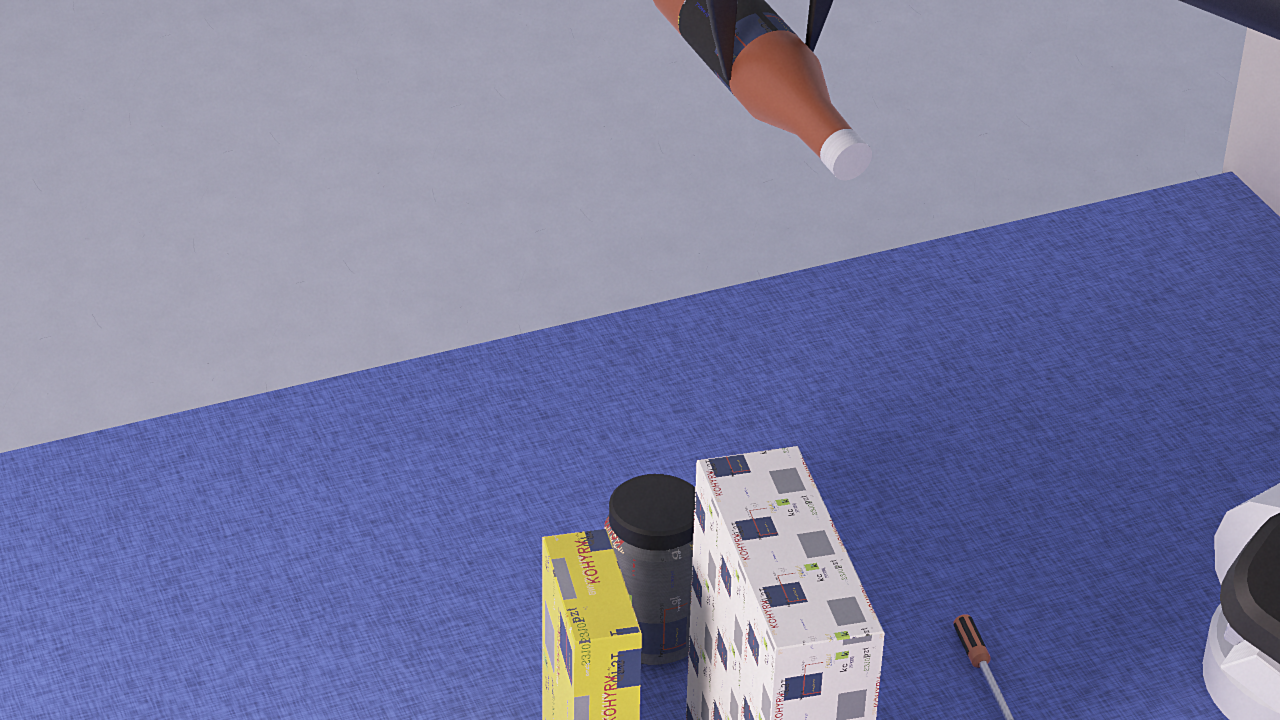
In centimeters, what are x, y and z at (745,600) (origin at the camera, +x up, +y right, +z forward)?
(-12.6, 5.5, 146.6)

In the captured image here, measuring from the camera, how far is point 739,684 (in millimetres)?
1505

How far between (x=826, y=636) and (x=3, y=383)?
205.1cm

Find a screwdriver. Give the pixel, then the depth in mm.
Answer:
[979,657], 1698 mm

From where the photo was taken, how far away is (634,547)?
1648 millimetres

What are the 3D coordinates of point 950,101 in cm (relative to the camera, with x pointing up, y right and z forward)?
(35.4, 42.5, 383.5)

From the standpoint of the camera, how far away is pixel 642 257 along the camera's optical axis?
11.559 ft

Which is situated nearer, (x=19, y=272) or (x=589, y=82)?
(x=19, y=272)

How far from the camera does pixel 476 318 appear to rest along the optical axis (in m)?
3.413

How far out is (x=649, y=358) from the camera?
6.394 feet

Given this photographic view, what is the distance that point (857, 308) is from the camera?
200.1cm

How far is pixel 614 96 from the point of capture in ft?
12.558

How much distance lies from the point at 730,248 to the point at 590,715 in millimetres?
2051

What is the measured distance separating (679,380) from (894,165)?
1822mm

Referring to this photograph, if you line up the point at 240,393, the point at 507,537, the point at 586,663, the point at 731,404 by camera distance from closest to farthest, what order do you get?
the point at 586,663, the point at 507,537, the point at 731,404, the point at 240,393

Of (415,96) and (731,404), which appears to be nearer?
(731,404)

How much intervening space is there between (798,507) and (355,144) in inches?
90.18

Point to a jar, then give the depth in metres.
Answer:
[656,559], 1.645 metres

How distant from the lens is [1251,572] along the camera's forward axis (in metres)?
1.078
